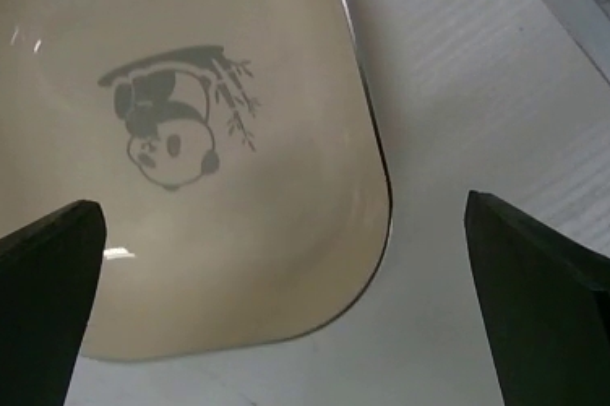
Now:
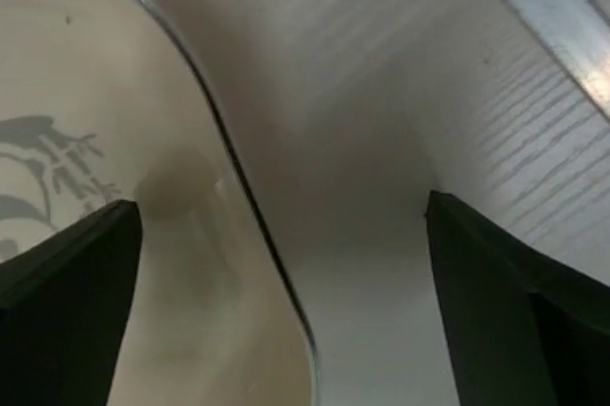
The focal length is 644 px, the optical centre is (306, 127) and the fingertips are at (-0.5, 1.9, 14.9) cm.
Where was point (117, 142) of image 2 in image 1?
[263, 67]
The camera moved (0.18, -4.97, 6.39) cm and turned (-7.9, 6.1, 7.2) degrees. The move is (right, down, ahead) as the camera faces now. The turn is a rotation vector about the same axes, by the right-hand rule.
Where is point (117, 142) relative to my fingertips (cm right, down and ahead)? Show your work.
Same point in image 1: (263, 67)
Lens distortion: small
With the camera's turn undone = (263, 67) rotated by (7.9, -6.1, -7.2) degrees = (178, -15)
Shift in y = -15 - 142 = -157 px
Pixels from centre = -15 - 127 = -142 px
Depth = (focal length × move down - pixels from centre × move ahead) / shift = (644 × (-4.97) - (-142) × 6.39) / (-157) = (-3200.68 - (-907.38)) / (-157) = -2293.3 / (-157) = 14.6 cm
Right of the camera = (x - centre x) × depth / focal length = (117 - 306) × 14.6 / 644 = -4.3 cm
Down from the camera = (y - centre y) × depth / focal length = (142 - 127) × 14.6 / 644 = 0.3 cm
From the fingertips = (right, down, depth) - fingertips = (-4.3, 0.3, 14.6) - (-0.5, 1.9, 14.9) = (-3.8, -1.6, -0.3) cm
Between the fingers? maybe
